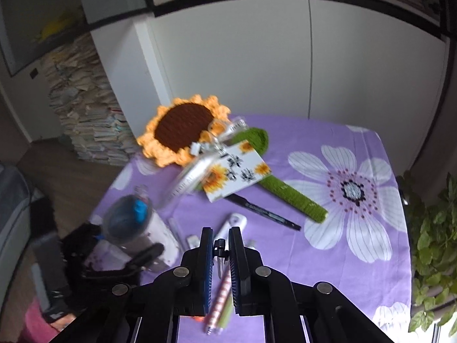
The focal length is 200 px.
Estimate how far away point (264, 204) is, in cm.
31.5
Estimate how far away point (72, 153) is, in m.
1.66
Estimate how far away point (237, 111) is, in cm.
73.4
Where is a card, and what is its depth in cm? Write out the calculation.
Position in the image: (240, 169)
Opposite edges: (203, 184), (259, 155)
Size in the image = sqrt((259 - 203)^2 + (184 - 155)^2) = 63 px
Real size: about 10.9 cm
Depth = focal length * real size / size in the image = 200 * 10.9 / 63 = 34.6 cm
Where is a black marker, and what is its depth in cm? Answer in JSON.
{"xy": [235, 198], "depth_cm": 32.8}
